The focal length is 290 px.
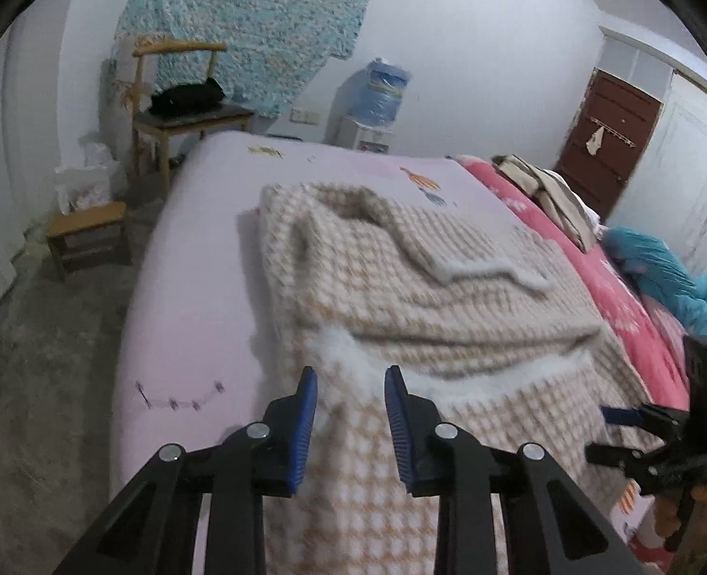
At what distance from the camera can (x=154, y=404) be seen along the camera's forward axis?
13.1cm

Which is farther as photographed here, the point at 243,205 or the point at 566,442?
the point at 243,205

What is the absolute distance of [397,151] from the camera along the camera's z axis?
1.830m

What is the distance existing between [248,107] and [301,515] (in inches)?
69.48

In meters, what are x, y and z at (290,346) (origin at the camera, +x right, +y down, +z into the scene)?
(-0.036, 0.034, 0.165)

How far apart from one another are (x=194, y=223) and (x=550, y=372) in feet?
1.146

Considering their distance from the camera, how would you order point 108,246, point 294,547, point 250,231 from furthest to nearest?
point 108,246 → point 250,231 → point 294,547

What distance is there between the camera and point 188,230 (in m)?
0.245

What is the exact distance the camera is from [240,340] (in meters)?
0.181

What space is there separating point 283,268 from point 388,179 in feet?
1.163

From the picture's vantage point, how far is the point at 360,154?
0.558 m

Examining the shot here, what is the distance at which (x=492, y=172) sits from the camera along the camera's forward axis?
65.2cm

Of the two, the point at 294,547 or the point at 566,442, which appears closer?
the point at 294,547

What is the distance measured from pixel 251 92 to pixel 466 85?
1.406m

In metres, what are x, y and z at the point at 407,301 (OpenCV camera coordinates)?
(0.040, 0.010, 0.211)

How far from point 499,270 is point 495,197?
1.269 ft

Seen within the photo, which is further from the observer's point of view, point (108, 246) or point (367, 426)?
point (108, 246)

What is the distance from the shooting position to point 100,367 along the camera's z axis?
0.499 metres

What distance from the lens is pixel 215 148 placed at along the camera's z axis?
1.316ft

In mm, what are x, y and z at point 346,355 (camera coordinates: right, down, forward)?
(-4, 39, 164)

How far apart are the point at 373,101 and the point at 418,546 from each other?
178.5 cm

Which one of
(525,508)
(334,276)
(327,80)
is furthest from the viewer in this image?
(327,80)

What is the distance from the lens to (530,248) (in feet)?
1.121
